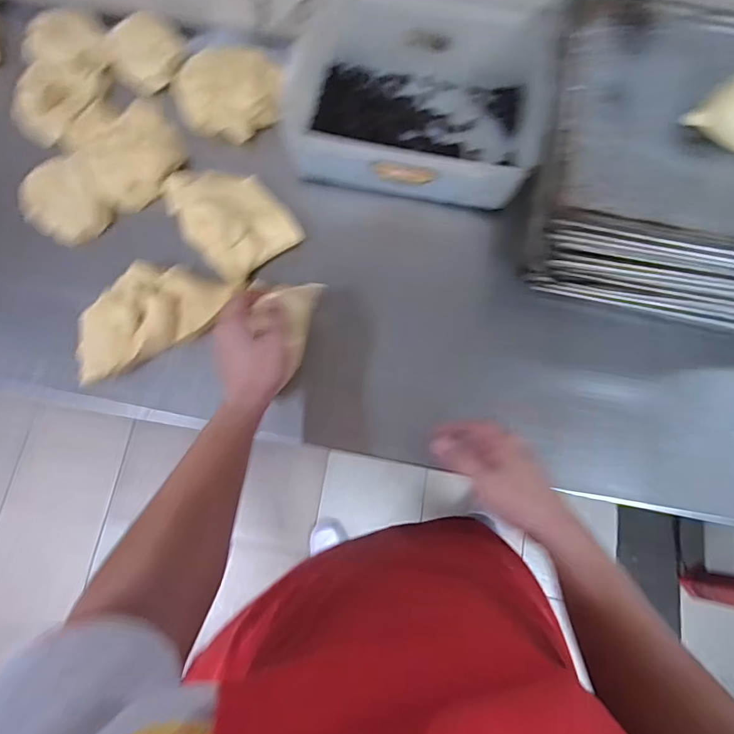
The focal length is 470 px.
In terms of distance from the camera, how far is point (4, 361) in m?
1.535

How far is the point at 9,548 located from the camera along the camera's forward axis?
1.455 metres

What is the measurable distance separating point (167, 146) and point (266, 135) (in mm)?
149

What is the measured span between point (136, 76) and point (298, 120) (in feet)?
0.997

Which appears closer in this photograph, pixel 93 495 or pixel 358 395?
pixel 358 395

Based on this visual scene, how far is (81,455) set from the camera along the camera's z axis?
1.547 metres

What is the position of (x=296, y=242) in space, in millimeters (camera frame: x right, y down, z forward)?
(-101, -177, 674)

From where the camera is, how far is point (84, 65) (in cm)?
74.2

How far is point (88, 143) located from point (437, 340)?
0.573 metres

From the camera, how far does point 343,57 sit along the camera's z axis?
743 mm

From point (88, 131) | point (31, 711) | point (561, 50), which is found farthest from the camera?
point (88, 131)

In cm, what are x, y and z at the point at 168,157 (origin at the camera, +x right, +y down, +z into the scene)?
(-29.6, -31.3, 70.7)

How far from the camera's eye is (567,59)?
582 mm

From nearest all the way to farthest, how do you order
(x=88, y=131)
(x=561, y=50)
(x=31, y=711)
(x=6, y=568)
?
(x=31, y=711) → (x=561, y=50) → (x=88, y=131) → (x=6, y=568)

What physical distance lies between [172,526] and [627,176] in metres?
0.588

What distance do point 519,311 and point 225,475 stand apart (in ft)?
1.499

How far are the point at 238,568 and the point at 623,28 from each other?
4.484 ft

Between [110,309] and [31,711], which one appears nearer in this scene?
[31,711]

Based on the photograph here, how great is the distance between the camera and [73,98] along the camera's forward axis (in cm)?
72.7

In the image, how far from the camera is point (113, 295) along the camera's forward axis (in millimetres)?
619

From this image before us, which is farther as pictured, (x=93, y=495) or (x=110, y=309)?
(x=93, y=495)

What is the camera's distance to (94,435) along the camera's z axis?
1.565m

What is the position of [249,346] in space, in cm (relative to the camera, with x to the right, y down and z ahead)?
(-12.6, -2.2, 51.1)
